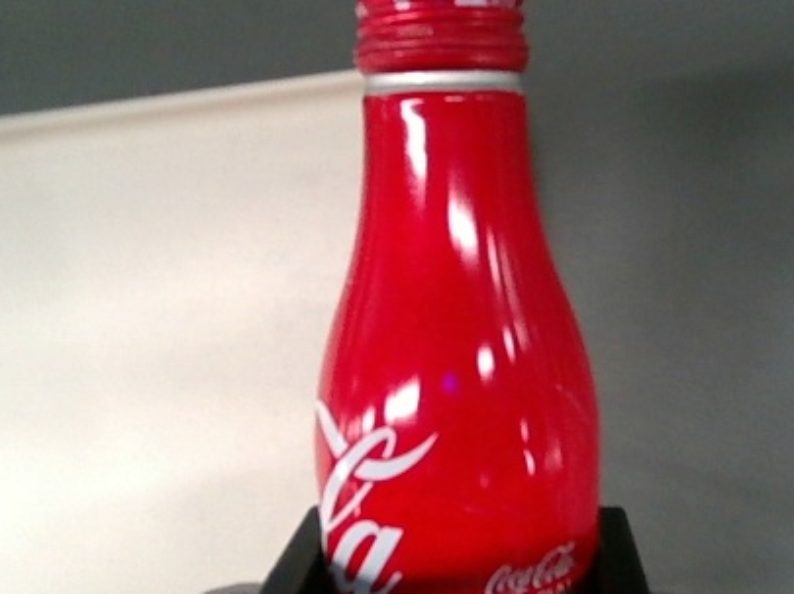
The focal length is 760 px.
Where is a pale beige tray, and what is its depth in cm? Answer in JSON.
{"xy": [63, 402], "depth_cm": 26.6}
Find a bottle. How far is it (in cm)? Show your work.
Pixel: (459, 385)
Opposite edges: (326, 353), (585, 353)
Span in the image = 585 - 326 = 259 px
Actual span ≈ 4.3 cm
Depth = focal length * actual span / span in the image = 760 * 4.3 / 259 = 12.6 cm
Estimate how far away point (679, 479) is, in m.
0.259
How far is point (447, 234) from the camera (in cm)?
11.6
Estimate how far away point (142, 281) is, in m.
0.260
